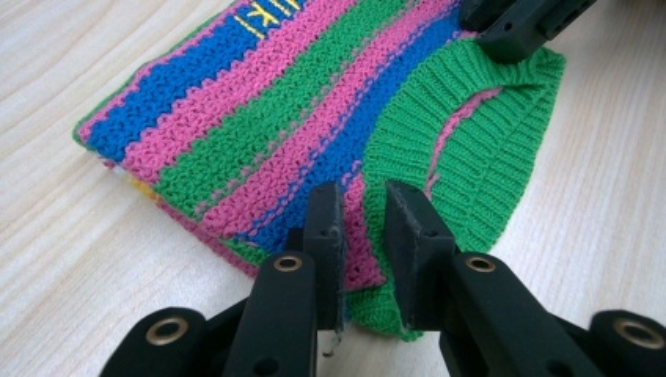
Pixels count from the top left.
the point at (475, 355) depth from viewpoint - 62 millimeters
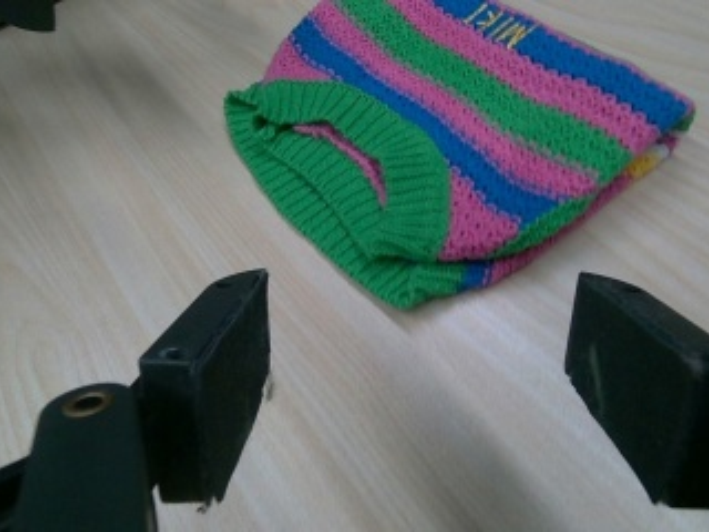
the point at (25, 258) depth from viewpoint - 211 millimeters
